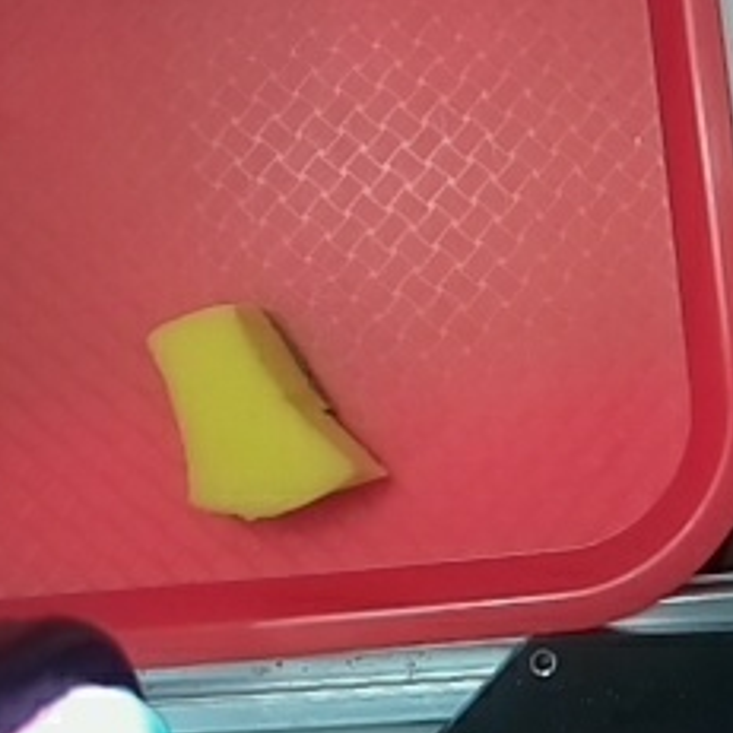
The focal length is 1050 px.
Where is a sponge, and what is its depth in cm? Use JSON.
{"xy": [258, 417], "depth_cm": 25.9}
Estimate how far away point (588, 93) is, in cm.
29.1
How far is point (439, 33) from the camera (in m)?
0.294
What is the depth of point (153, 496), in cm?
28.8
